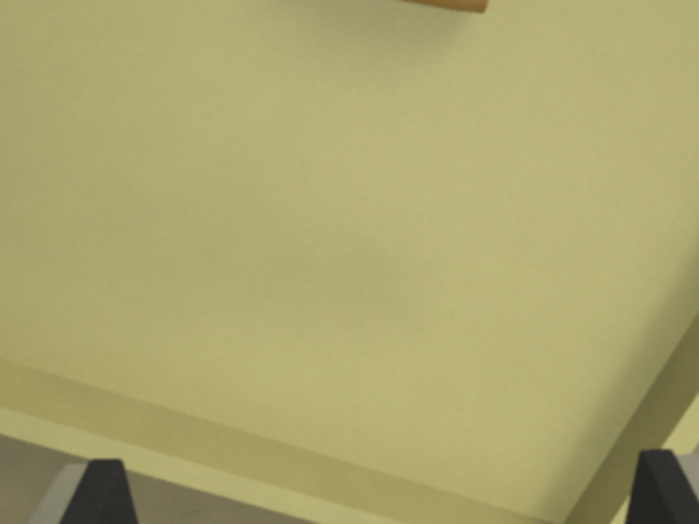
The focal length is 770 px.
Pixel column 361, row 471, pixel column 81, row 120: which is nearer to the fingertips? Answer in JSON. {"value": "pixel column 361, row 471"}
From the fingertips, how far forward (along the gripper axis) is the tray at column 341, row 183 in centimetres? A rough figure will do. Answer in JSON. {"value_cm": 7}
